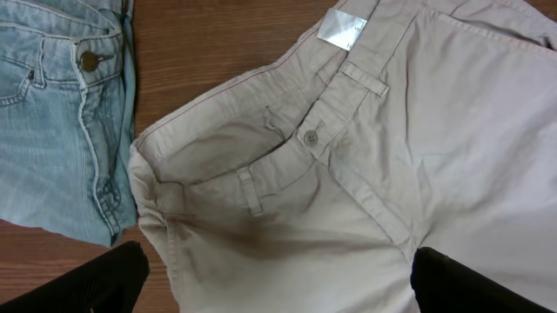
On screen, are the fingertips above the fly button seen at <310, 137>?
No
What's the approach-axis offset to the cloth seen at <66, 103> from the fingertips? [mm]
185 mm
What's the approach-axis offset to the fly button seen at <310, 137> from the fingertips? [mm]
226 mm
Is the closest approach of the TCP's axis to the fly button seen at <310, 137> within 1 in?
No
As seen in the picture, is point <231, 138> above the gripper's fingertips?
Yes
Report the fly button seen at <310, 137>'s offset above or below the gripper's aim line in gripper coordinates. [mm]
Down 49 mm
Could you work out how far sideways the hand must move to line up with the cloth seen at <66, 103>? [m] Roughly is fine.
Left 0.20 m
